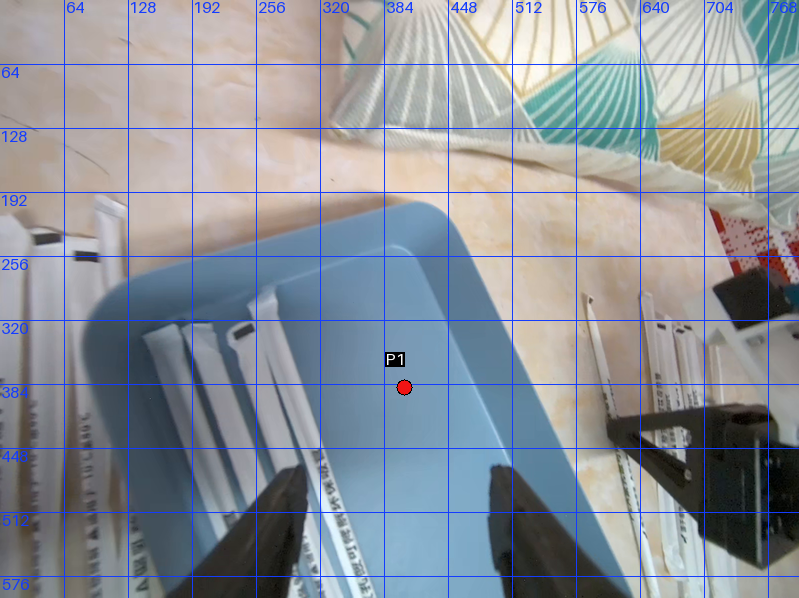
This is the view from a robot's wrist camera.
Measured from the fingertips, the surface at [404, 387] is 4 inches away.
